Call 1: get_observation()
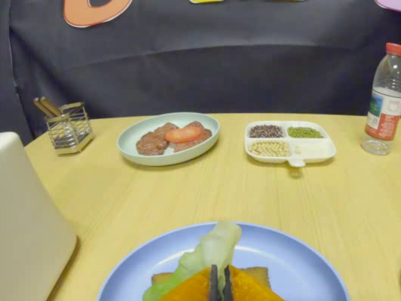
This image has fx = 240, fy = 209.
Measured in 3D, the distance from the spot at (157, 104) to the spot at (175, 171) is forty-two centimetres.
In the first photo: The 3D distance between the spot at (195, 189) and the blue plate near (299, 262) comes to nineteen centimetres.
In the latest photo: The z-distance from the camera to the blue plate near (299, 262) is eighteen centimetres.
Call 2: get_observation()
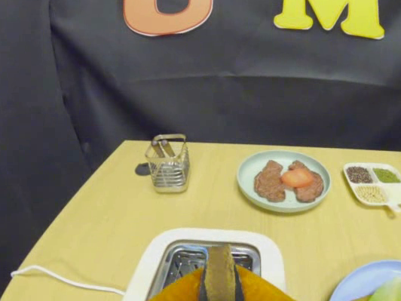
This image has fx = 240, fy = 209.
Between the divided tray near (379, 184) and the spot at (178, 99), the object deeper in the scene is the spot at (178, 99).
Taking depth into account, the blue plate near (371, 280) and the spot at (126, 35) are eighty-nine centimetres apart.
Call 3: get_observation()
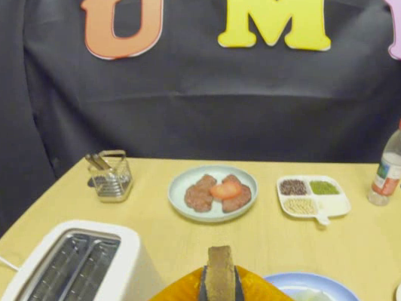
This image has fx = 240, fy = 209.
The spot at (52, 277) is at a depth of seventeen centimetres.
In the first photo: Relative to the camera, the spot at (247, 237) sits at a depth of twenty-two centimetres.
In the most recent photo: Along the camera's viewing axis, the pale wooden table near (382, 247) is thirty-three centimetres out.
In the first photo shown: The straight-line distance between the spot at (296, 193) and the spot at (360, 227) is ten centimetres.
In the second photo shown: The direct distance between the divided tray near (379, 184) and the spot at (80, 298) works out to sixty-four centimetres.
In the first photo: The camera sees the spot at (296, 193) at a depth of thirty centimetres.
